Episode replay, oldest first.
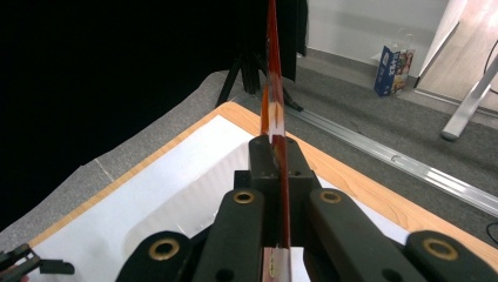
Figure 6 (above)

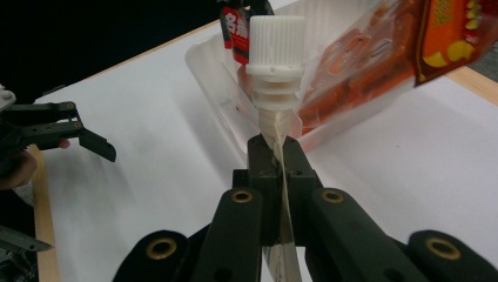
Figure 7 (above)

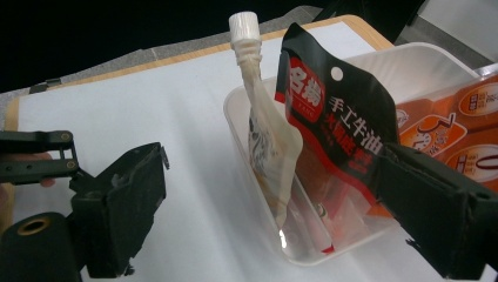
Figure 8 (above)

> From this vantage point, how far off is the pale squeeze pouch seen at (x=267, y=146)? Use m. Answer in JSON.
{"result_m": 0.13}
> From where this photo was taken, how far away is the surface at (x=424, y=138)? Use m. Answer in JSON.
{"result_m": 0.22}
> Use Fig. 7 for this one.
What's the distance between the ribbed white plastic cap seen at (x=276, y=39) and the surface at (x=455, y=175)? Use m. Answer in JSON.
{"result_m": 0.28}
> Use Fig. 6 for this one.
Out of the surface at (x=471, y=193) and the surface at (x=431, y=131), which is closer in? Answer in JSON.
{"result": "surface at (x=471, y=193)"}
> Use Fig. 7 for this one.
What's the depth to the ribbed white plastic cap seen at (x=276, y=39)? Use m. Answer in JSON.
{"result_m": 0.09}
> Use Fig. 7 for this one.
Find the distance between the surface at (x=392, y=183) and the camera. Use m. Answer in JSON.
{"result_m": 0.26}
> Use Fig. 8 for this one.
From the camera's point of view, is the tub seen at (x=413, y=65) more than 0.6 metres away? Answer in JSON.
{"result": false}
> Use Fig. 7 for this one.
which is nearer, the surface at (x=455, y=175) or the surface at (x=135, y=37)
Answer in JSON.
{"result": "surface at (x=455, y=175)"}
